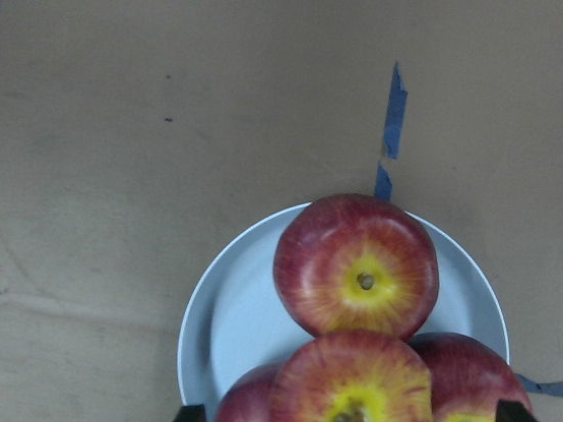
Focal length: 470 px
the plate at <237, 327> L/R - Left
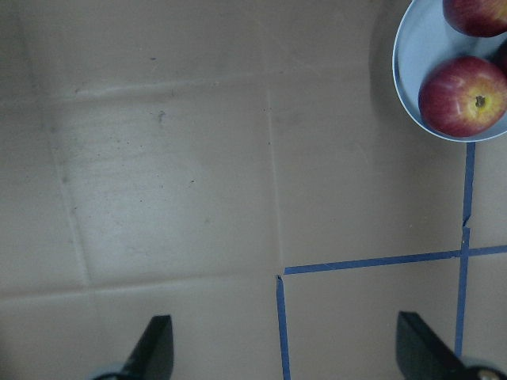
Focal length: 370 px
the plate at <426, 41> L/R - Right
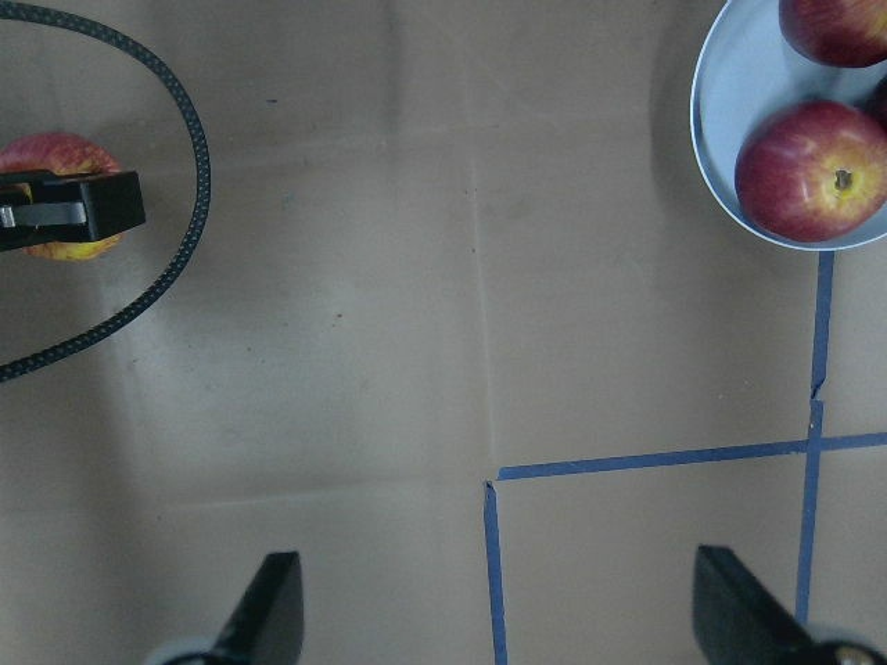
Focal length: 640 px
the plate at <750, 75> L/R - Right
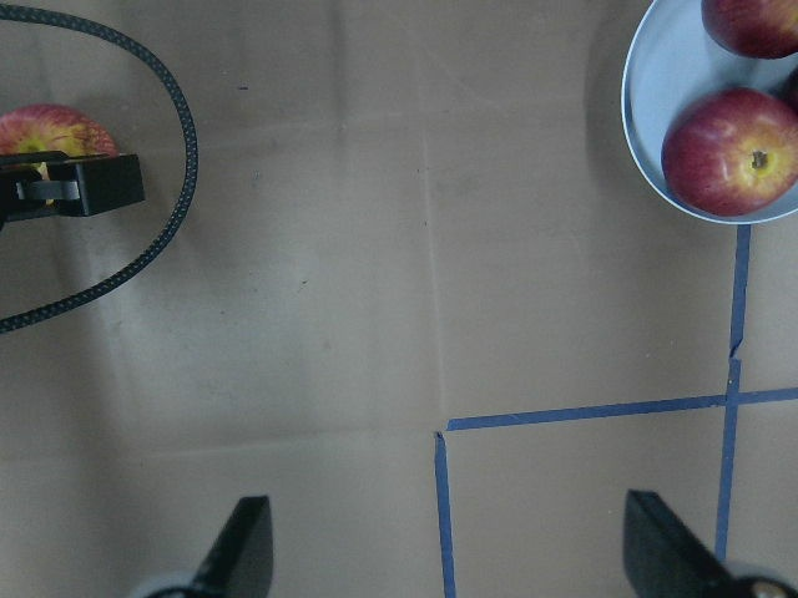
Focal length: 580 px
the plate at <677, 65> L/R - Right
